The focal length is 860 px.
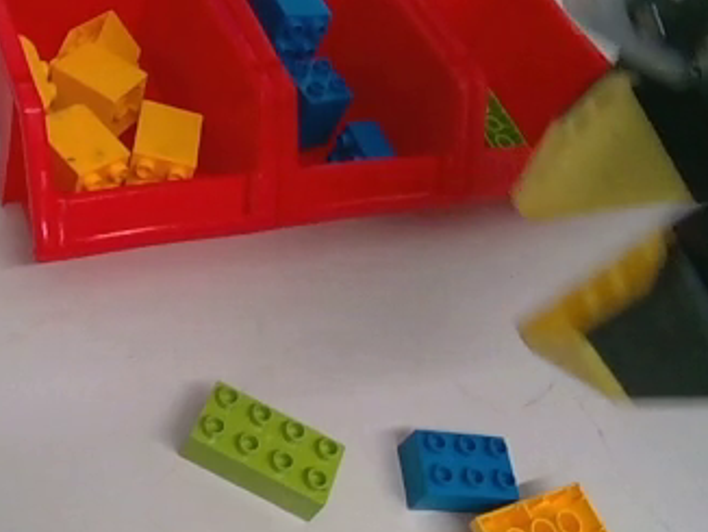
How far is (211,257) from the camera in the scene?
430 mm

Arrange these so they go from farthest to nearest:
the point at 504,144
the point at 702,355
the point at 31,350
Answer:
1. the point at 504,144
2. the point at 31,350
3. the point at 702,355

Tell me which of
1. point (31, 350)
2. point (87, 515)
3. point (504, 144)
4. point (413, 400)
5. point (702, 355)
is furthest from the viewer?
point (504, 144)

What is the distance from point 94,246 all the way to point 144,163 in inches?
2.24

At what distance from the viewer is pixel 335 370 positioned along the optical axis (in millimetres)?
419

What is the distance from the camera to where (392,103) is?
20.23 inches

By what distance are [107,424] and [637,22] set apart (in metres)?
0.247

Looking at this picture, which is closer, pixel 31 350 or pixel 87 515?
pixel 87 515

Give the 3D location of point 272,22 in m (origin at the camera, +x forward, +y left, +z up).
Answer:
(0.476, 0.046, 0.133)

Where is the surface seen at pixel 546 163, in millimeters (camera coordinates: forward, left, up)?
(339, -72, 38)

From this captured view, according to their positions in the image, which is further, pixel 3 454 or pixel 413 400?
pixel 413 400

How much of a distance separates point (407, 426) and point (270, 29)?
0.751 ft

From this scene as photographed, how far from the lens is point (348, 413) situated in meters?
0.406

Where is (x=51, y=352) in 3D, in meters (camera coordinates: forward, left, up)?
(0.359, 0.132, -0.038)

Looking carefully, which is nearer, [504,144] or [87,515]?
[87,515]

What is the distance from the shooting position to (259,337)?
411 mm

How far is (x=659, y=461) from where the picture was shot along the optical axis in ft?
1.545

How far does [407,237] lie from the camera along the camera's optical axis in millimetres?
499

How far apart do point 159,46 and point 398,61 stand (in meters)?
0.136

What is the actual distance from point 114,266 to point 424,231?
0.188 metres

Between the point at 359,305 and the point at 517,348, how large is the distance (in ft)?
0.310

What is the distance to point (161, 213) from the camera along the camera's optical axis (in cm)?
38.6

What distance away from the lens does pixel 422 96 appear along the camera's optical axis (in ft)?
1.621
